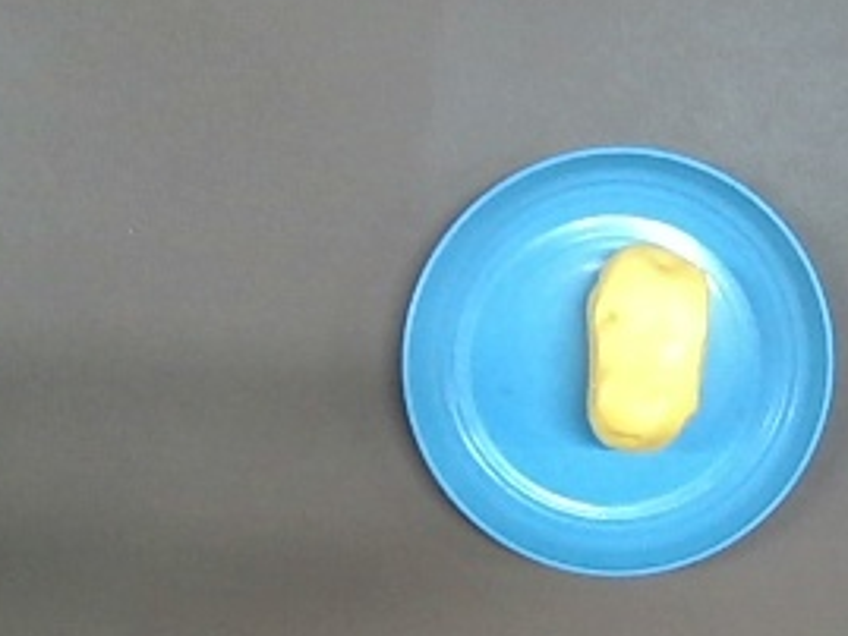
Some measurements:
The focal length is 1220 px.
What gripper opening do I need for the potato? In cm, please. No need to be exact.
5 centimetres
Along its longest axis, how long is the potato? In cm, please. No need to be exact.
9 centimetres
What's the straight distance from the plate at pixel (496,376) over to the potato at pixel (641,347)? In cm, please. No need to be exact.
8 centimetres
